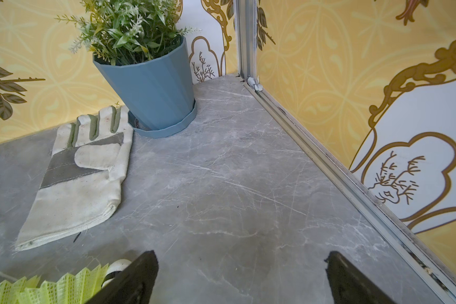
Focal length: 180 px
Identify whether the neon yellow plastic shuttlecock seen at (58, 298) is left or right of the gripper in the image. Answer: Left
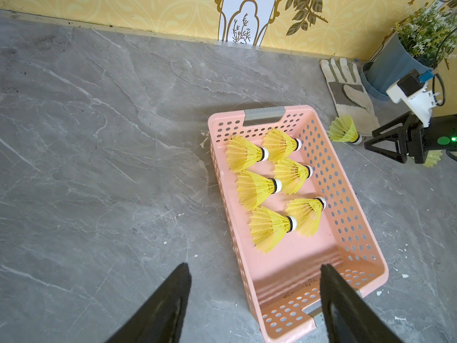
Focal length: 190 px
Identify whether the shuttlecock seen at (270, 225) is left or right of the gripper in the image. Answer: Right
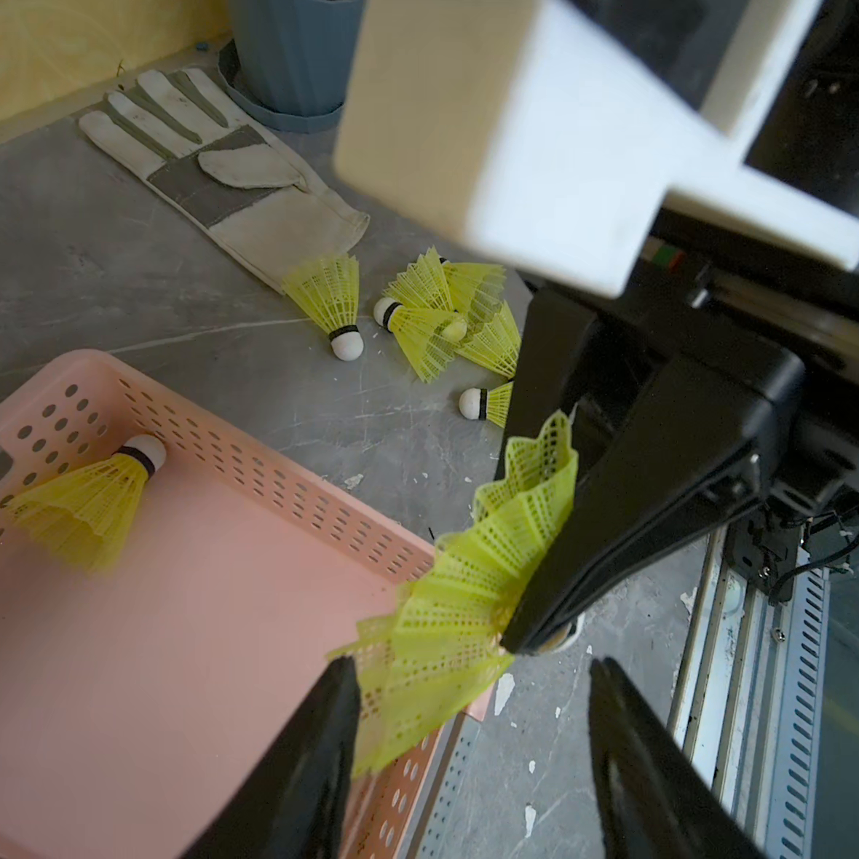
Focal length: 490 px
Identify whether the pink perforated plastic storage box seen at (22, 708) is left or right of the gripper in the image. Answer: Left
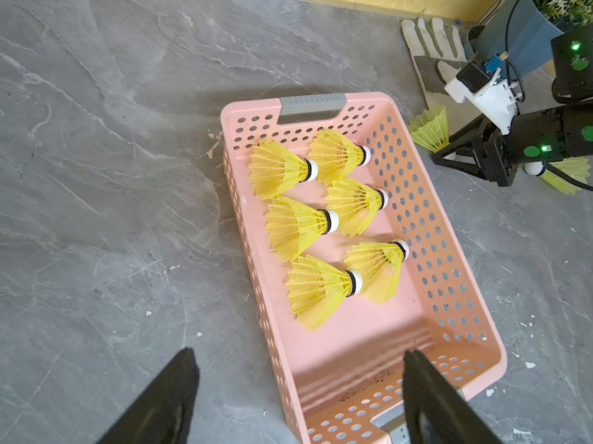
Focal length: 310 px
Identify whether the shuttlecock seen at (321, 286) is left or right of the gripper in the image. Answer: Right
